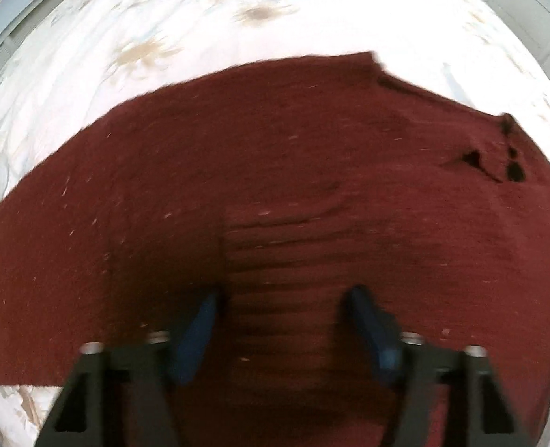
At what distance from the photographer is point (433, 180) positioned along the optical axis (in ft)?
0.415

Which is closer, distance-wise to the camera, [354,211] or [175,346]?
[175,346]

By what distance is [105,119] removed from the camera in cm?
13.2

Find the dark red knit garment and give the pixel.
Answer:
[281, 180]

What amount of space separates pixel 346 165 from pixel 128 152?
128 mm

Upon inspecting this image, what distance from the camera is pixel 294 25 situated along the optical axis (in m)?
0.177

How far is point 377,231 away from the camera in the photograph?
0.121 metres

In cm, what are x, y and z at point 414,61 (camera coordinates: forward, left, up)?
(17.2, -13.6, 16.1)

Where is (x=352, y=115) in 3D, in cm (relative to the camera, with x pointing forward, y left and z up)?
(13.4, -4.7, 6.6)

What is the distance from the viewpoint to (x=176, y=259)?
11.2 cm

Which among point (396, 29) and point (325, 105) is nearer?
point (325, 105)

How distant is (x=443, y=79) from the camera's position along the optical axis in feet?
0.555

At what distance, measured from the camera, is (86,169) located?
12.4 cm

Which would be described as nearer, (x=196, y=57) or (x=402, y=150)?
(x=402, y=150)

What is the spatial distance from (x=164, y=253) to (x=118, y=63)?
20.7 centimetres

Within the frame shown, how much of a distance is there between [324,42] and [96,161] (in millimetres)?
204

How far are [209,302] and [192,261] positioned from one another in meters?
0.025

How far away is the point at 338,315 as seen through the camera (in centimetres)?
10.4
